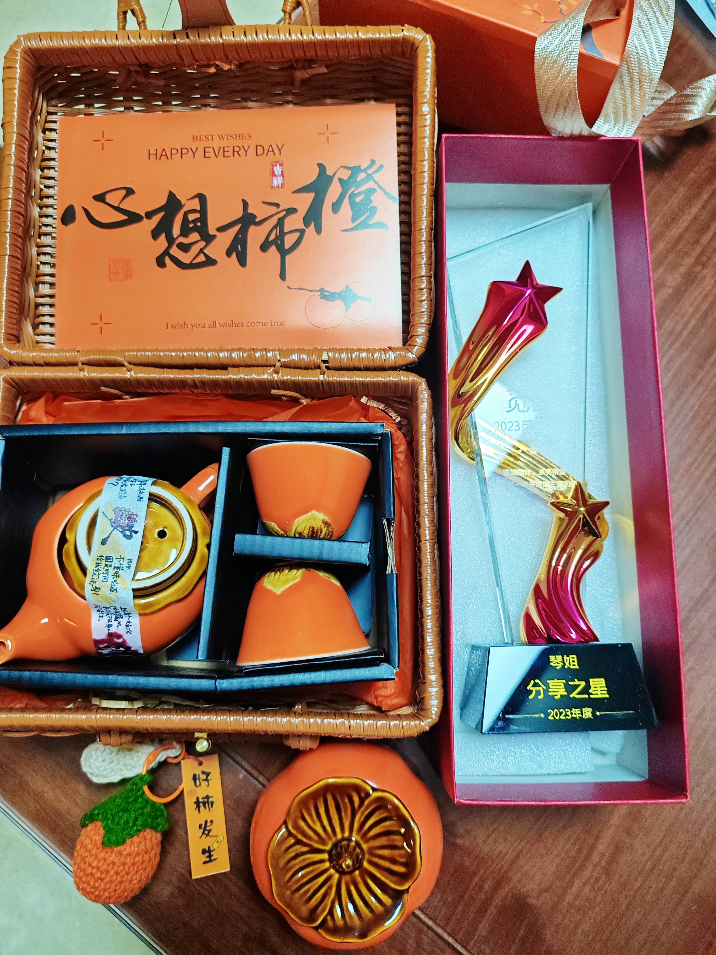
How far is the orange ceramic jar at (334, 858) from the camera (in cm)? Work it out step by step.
Edges: (346, 741), (346, 949)
True size ≈ 11.0 cm
Size in the image = 949 - 741 = 208 px
Focal length ≈ 740 px
Distance = focal length · true size / size in the image = 740 · 11.0 / 208 = 39.1 cm
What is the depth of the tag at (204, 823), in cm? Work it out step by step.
Edges: (199, 757), (211, 874)
True size ≈ 6.7 cm
Size in the image = √((211 - 199)² + (874 - 757)²) = 118 px
Distance = focal length · true size / size in the image = 740 · 6.7 / 118 = 42.0 cm
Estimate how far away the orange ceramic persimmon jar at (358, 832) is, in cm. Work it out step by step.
Edges: (346, 741), (346, 949)
True size ≈ 11.0 cm
Size in the image = 949 - 741 = 208 px
Distance = focal length · true size / size in the image = 740 · 11.0 / 208 = 39.1 cm
